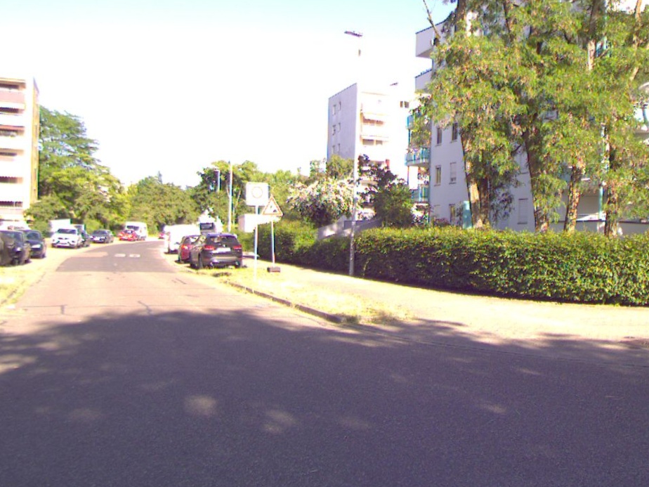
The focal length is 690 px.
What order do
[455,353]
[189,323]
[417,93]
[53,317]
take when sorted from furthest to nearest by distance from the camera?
[417,93] → [53,317] → [189,323] → [455,353]

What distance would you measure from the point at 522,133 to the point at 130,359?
17393 mm

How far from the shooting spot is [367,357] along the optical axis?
29.2ft

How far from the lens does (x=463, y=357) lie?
905 centimetres

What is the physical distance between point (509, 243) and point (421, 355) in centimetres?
815

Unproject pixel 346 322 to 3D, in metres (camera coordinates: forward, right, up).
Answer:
(12.89, 0.43, -1.40)

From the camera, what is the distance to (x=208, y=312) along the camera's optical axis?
1361 centimetres

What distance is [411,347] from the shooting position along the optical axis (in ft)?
31.5

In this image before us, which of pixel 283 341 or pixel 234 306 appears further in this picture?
pixel 234 306

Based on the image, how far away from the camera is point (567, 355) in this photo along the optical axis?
924 centimetres

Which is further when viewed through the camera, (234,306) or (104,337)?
(234,306)

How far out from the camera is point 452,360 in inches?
343

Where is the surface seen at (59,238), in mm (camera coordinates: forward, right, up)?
(55240, -20062, 392)

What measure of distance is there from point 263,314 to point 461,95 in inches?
362

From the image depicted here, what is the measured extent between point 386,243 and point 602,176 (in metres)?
7.03

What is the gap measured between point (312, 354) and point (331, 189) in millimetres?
42909

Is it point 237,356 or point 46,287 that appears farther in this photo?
point 46,287

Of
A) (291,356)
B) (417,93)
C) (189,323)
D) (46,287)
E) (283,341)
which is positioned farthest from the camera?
(417,93)

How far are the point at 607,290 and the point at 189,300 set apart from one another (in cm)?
991

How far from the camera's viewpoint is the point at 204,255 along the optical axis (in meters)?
30.0

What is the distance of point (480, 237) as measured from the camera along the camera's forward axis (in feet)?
56.3

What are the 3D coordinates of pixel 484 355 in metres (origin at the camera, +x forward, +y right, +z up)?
(9.06, 2.15, -1.44)

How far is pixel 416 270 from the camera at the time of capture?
827 inches
